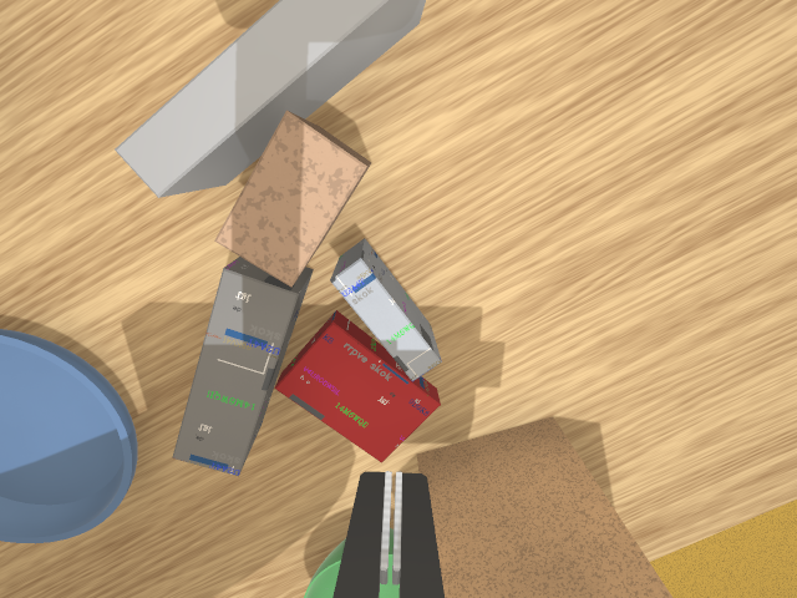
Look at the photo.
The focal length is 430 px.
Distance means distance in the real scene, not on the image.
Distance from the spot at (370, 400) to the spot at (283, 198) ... 13 cm
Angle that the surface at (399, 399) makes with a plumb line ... 90°
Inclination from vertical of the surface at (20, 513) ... 37°
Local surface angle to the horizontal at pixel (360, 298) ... 0°
